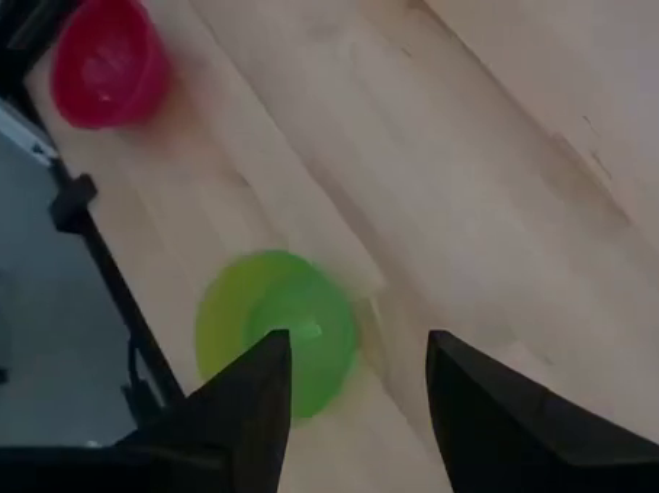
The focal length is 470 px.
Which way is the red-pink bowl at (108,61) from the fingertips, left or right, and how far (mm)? 193 left
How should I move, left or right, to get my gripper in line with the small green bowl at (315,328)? left
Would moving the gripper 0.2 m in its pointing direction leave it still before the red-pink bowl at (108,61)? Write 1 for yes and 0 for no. 1
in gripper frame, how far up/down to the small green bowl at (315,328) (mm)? 109 down
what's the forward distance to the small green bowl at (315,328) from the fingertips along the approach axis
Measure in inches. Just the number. 8.2
